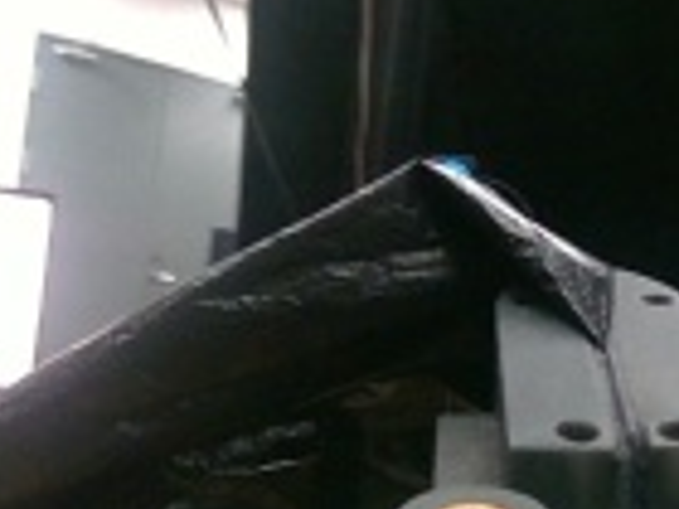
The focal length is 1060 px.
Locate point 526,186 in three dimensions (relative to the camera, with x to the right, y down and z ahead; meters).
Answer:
(0.267, -0.095, 1.474)

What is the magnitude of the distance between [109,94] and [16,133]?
16.23 inches

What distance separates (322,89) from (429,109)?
16.5cm

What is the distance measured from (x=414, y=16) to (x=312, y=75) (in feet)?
0.582

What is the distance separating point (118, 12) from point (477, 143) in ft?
12.245

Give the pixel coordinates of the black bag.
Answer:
(177, 448)

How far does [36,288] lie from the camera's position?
75.35 inches

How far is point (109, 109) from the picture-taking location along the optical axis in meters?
4.734

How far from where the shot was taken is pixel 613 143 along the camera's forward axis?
1364mm

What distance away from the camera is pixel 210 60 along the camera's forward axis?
521.9 cm

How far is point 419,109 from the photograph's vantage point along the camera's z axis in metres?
1.539

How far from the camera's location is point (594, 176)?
1387 millimetres

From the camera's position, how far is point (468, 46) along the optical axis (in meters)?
1.553

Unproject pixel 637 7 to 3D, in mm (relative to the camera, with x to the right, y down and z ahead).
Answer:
(385, -318, 1329)

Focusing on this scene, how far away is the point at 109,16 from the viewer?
4.934 m
